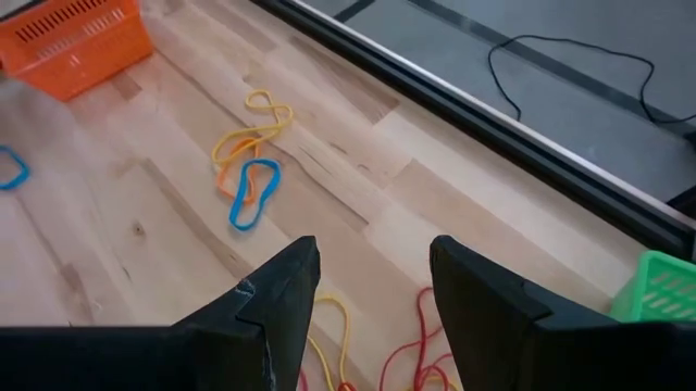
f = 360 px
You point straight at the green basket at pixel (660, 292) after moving 19.1 cm to the right and 8.3 cm down.
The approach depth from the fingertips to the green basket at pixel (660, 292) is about 9.3 cm.
